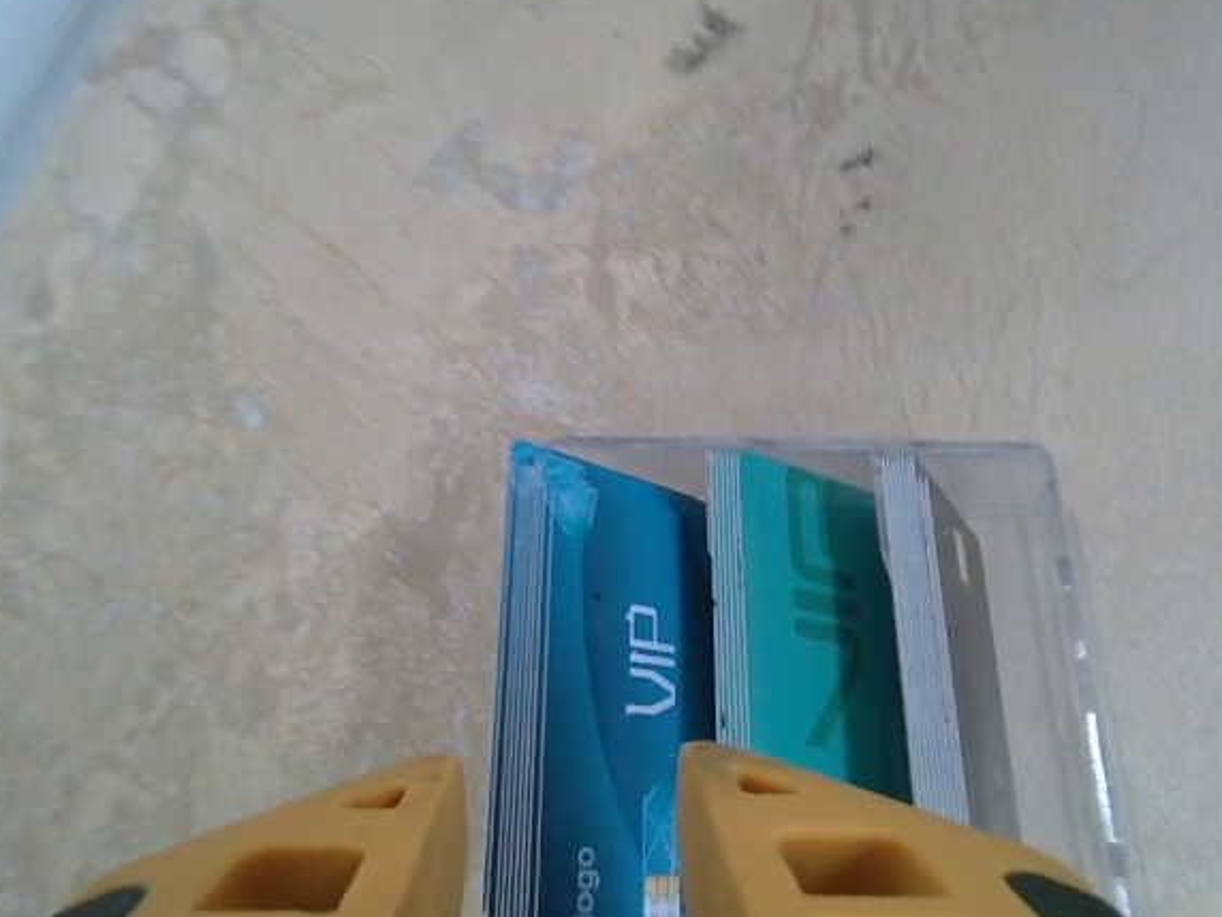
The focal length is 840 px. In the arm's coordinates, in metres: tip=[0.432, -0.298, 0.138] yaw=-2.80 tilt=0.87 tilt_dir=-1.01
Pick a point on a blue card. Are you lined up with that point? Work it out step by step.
Blue card: at (622, 697)
Spot straight below the gripper: (648, 796)
Offset right in the picture ≈ -0.004 m
Offset up in the picture ≈ 0.016 m
Picture right, in the arm's axes = (cos(yaw), sin(yaw)) = (cos(-2.80), sin(-2.80)) = (-0.942, -0.335)
Picture up, in the arm's axes = (-sin(yaw), cos(yaw)) = (0.335, -0.942)
Move = offset right × picture right + offset up × picture up = -0.004 × (-0.942, -0.335) + 0.016 × (0.335, -0.942) = (0.009, -0.014) m
New position = tip + move = (0.432, -0.298) + (0.009, -0.014) = (0.441, -0.312) m
Distance to move = √(0.009² + (-0.014)²) = 0.017 m
Lined up (within 0.02 m)? 0.017 < 0.02, so yes
